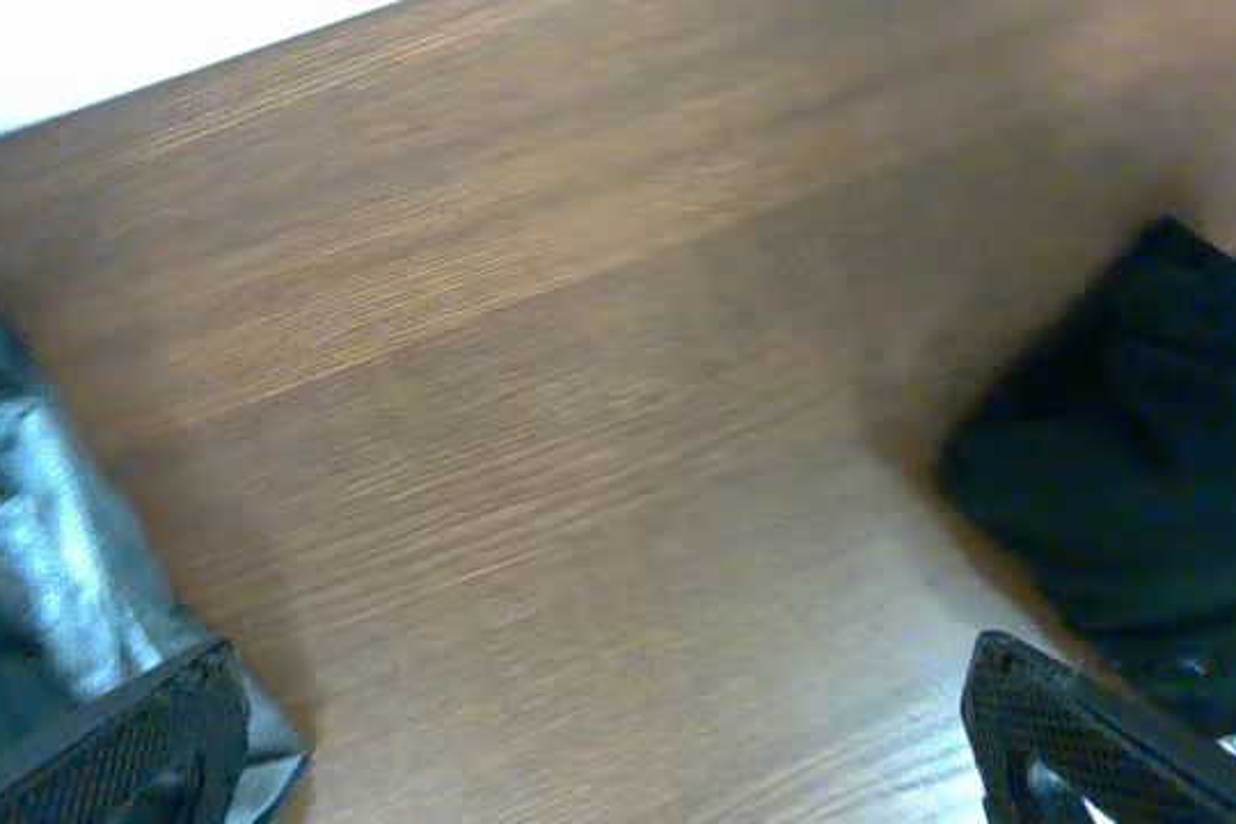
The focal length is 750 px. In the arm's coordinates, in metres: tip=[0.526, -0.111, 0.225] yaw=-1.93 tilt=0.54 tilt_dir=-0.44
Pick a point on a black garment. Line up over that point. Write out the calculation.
Black garment: at (1141, 461)
Spot straight below the gripper: (581, 535)
Error right in the image ≈ 0.219 m
Error up in the image ≈ 0.034 m
Image right, in the arm's axes = (cos(yaw), sin(yaw)) = (cos(-1.93), sin(-1.93)) = (-0.352, -0.936)
Image up, in the arm's axes = (-sin(yaw), cos(yaw)) = (0.936, -0.352)
Move = error right · image right + error up · image up = 0.219 · (-0.352, -0.936) + 0.034 · (0.936, -0.352) = (-0.045, -0.217) m
New position = tip + move = (0.526, -0.111) + (-0.045, -0.217) = (0.481, -0.328) m
Length of the move = √((-0.045)² + (-0.217)²) = 0.222 m
Lined up already (within 0.02 m)? 0.222 ≥ 0.02, so no
